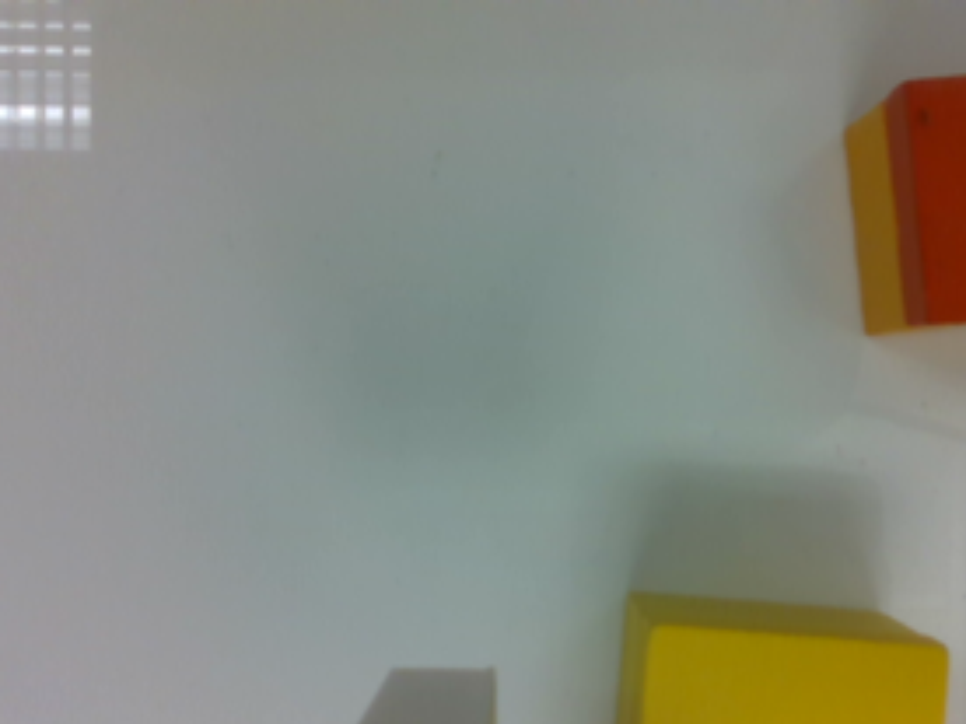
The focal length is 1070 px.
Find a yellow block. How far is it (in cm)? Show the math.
Location: (866, 138)
Endpoints: (865, 118), (886, 331)
Apparent size = √((886 - 865)² + (331 - 118)²) = 214 px
Physical size ≈ 3.8 cm
Depth = focal length × physical size / apparent size = 1070 × 3.8 / 214 = 19.0 cm
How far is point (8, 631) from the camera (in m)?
0.197
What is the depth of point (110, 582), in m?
0.198
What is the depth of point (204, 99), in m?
0.197
